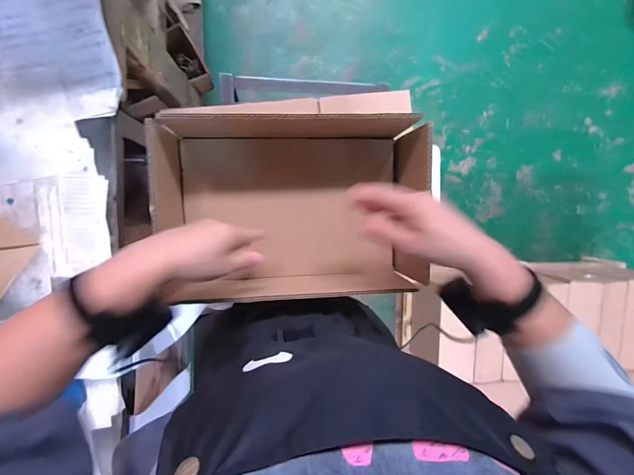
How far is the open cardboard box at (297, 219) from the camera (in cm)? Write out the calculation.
Edges: (148, 188), (430, 188)
True span ~ 41.6 cm
Span in the image = 430 - 148 = 282 px
Focal length ~ 330 px
Distance = focal length * true span / span in the image = 330 * 41.6 / 282 = 48.7 cm
